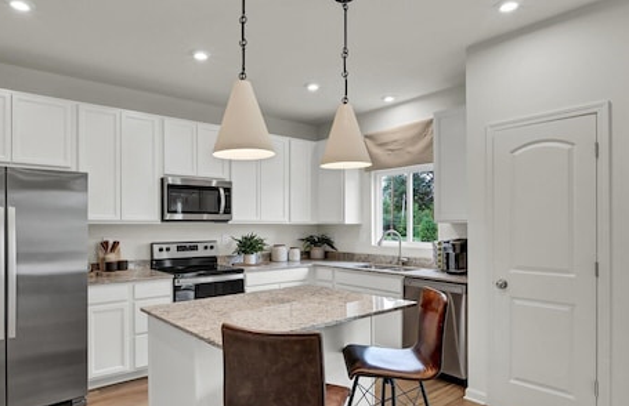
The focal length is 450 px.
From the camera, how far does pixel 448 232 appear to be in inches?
170

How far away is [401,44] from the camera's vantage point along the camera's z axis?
3313mm

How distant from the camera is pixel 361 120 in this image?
528 centimetres

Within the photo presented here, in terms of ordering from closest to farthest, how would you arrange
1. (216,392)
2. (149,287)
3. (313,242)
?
1. (216,392)
2. (149,287)
3. (313,242)

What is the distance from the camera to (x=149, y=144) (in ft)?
13.0

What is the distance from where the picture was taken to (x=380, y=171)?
5.15 metres

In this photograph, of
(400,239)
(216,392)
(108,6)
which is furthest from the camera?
(400,239)

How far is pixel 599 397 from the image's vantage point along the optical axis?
2.71m

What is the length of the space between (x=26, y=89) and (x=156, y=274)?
6.21 ft

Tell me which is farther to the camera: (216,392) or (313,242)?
(313,242)

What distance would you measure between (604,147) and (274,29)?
2.13m

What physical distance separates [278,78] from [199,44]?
912 mm

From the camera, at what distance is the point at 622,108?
2678 mm

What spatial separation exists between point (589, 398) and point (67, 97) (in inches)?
176

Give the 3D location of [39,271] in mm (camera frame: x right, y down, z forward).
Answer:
(-1864, 463, 2865)

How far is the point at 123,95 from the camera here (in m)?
4.14

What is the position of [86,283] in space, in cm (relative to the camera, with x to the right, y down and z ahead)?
(-165, 58, 307)

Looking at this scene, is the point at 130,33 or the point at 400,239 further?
the point at 400,239

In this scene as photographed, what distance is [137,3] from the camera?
8.47 feet

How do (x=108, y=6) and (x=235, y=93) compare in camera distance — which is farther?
(x=108, y=6)

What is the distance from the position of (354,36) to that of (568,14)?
1300 millimetres

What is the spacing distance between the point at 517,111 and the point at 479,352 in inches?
66.9

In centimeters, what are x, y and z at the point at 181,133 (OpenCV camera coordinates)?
(-127, -66, 418)
